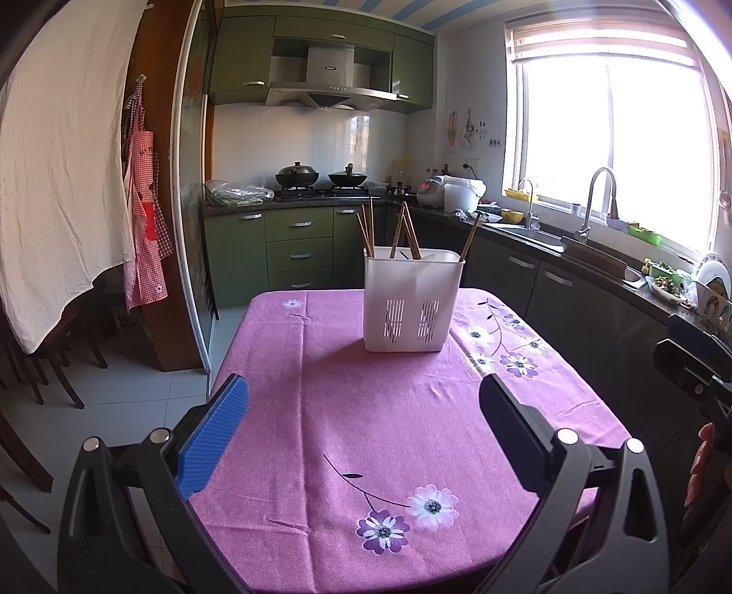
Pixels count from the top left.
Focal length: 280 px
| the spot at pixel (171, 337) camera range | 48.2 in |
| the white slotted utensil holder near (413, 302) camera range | 16.1 in |
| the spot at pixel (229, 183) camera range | 64.1 in |
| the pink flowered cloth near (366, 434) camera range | 11.9 in |
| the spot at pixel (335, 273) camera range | 81.6 in |
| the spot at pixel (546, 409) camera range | 12.8 in |
